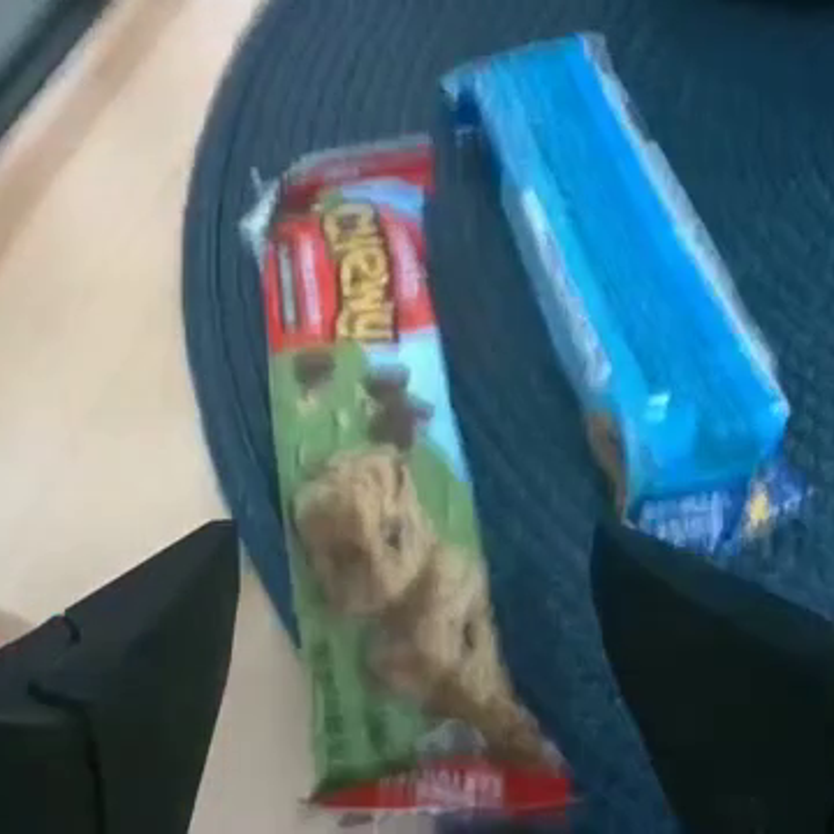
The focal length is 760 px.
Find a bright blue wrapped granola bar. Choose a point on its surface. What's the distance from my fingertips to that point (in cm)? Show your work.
Where the fingertips would meet: pixel (420, 549), depth ≈ 10.9 cm
Bright blue wrapped granola bar: pixel (619, 274), depth ≈ 14.0 cm
Ahead = object depth − fingertip depth = 14.0 − 10.9 = 3.1 cm
Right of the fingertips ≈ 4.0 cm
Down from the fingertips ≈ -4.6 cm
Distance = √(ahead² + right² + down²) = √(3.1² + 4.0² + (-4.6)²) = 6.8 cm
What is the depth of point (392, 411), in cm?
13.0
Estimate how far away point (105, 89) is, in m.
0.206
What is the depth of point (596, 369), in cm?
13.4
